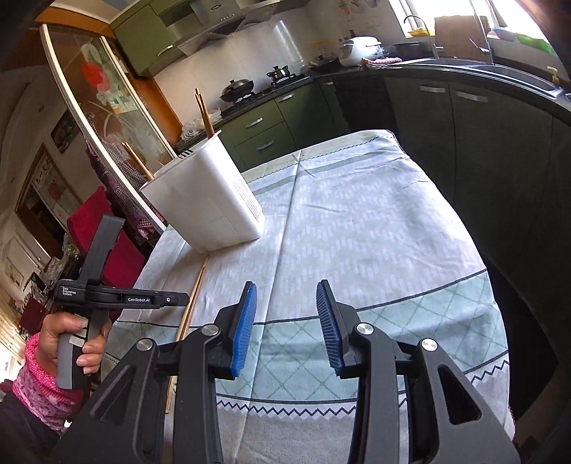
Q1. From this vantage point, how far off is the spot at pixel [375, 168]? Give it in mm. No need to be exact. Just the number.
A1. 327

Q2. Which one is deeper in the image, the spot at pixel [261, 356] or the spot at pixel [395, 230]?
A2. spot at pixel [395, 230]

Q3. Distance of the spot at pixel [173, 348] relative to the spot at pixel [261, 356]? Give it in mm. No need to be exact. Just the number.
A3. 148

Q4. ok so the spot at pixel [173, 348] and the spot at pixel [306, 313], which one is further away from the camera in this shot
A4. spot at pixel [306, 313]

